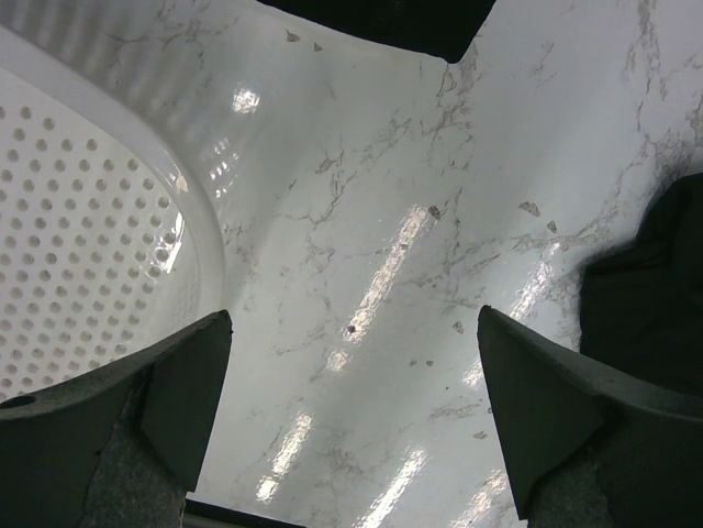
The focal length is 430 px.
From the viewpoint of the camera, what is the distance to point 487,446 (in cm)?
34.5

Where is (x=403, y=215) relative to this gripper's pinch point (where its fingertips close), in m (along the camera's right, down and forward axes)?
(0.030, -0.049, 0.113)

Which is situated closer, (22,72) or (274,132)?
(22,72)

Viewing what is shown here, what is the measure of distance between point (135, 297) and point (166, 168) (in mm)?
130

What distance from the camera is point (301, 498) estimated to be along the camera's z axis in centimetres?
34.4

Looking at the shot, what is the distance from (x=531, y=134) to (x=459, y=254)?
0.272ft

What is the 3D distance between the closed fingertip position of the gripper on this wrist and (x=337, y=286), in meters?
0.13

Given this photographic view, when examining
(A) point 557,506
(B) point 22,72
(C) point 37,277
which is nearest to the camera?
(A) point 557,506

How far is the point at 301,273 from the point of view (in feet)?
0.88

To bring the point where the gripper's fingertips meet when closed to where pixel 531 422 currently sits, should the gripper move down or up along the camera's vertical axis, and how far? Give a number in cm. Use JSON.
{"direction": "down", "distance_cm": 2.0}

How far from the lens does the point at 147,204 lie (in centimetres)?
23.8

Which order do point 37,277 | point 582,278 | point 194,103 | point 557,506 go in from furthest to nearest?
point 582,278 > point 37,277 > point 194,103 > point 557,506

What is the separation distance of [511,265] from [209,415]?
21.9cm

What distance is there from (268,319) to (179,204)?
9.0cm

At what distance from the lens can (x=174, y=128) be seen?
22.9 cm

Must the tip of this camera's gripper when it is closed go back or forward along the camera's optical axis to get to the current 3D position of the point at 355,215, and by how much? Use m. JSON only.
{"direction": "forward", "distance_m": 0.110}

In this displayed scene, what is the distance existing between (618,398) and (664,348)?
268mm

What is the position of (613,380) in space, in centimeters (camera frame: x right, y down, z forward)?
(5.1, 2.3, 8.6)

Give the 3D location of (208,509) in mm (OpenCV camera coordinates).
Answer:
(-119, 193, 338)

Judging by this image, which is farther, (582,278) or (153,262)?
(582,278)

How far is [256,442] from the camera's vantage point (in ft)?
1.04

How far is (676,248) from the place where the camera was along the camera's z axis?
263 millimetres

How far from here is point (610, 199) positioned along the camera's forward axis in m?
0.28

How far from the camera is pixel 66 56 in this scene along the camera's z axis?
21.1 centimetres

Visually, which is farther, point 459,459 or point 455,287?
point 459,459

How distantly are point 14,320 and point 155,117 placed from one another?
0.496 feet

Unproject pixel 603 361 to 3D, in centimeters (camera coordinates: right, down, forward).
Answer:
(17.5, 6.8, 30.4)
